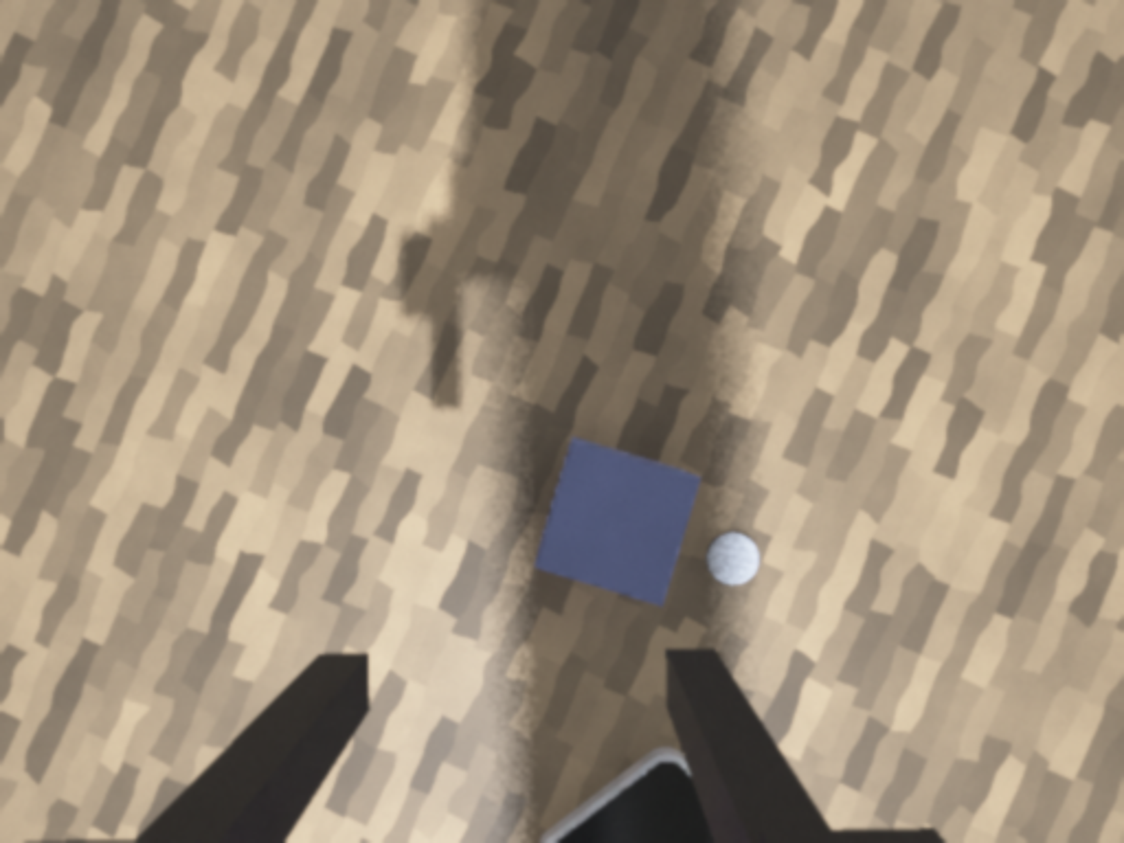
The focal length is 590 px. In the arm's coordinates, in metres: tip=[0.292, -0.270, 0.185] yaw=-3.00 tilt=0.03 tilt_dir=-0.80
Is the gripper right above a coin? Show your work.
Coin: at (732, 558)
Where the gripper would land: (542, 560)
Offset right in the image ≈ 0.078 m
Offset up in the image ≈ 0.000 m
Image right, in the arm's axes = (cos(yaw), sin(yaw)) = (cos(-3.00), sin(-3.00)) = (-0.990, -0.141)
Image up, in the arm's axes = (-sin(yaw), cos(yaw)) = (0.141, -0.990)
Move = offset right · image right + offset up · image up = 0.078 · (-0.990, -0.141) + 0.000 · (0.141, -0.990) = (-0.077, -0.011) m
New position = tip + move = (0.292, -0.270) + (-0.077, -0.011) = (0.215, -0.281) m
Length of the move = √((-0.077)² + (-0.011)²) = 0.078 m
Lined up (within 0.02 m)? 0.078 ≥ 0.02, so no
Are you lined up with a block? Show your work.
Block: at (617, 521)
Where the gripper would land: (542, 560)
Offset right in the image ≈ 0.029 m
Offset up in the image ≈ 0.023 m
Image right, in the arm's axes = (cos(yaw), sin(yaw)) = (cos(-3.00), sin(-3.00)) = (-0.990, -0.141)
Image up, in the arm's axes = (-sin(yaw), cos(yaw)) = (0.141, -0.990)
Move = offset right · image right + offset up · image up = 0.029 · (-0.990, -0.141) + 0.023 · (0.141, -0.990) = (-0.025, -0.027) m
New position = tip + move = (0.292, -0.270) + (-0.025, -0.027) = (0.267, -0.297) m
Length of the move = √((-0.025)² + (-0.027)²) = 0.037 m
Lined up (within 0.02 m)? 0.037 ≥ 0.02, so no
